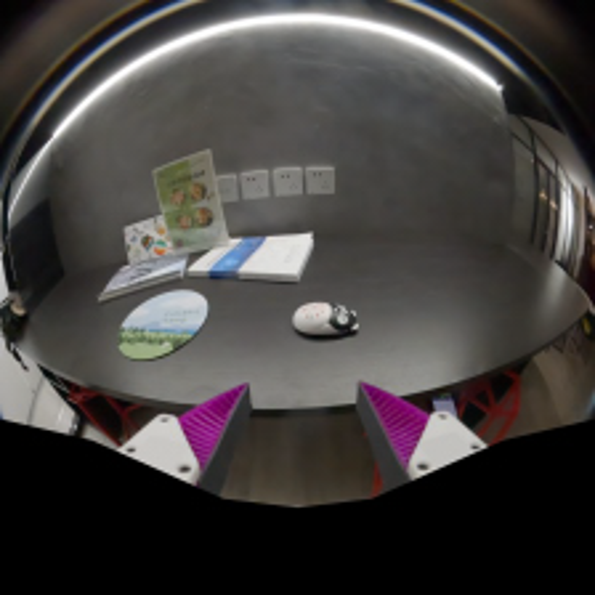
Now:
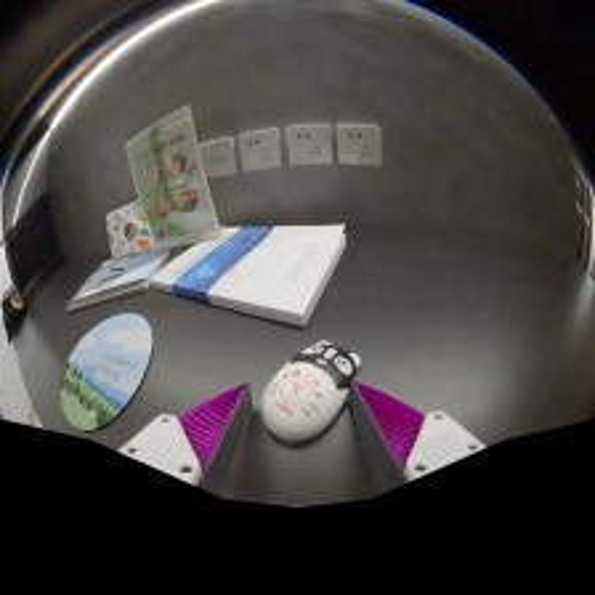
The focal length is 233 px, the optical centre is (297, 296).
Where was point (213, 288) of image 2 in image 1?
[241, 268]
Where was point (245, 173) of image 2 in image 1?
[244, 201]
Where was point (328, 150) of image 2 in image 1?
[300, 185]
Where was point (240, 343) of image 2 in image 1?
[265, 292]
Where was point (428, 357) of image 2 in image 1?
[365, 289]
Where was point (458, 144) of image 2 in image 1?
[388, 172]
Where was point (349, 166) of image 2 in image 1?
[313, 195]
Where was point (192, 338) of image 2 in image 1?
[234, 294]
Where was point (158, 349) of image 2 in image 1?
[211, 303]
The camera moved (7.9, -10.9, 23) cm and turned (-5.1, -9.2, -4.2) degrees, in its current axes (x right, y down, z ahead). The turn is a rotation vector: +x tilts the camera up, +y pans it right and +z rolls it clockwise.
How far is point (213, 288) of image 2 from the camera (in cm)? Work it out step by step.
In image 1: (241, 268)
Lens distortion: small
With the camera's turn undone = (241, 268) rotated by (5.1, 9.2, 4.2) degrees = (282, 245)
Disparity in x = 282 - 213 = 69 px
Pixels from centre = 282 - 297 = -15 px
Depth = (focal length * move right - pixels from centre * move ahead) / disparity = (233 * 7.9 - (-15) * 23) / 69 = (1840.7 - (-345)) / 69 = 2185.7 / 69 = 31.7 cm
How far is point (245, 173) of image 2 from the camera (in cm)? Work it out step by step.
In image 1: (244, 201)
Lens distortion: too large to triangulate
Depth: about 45.3 cm
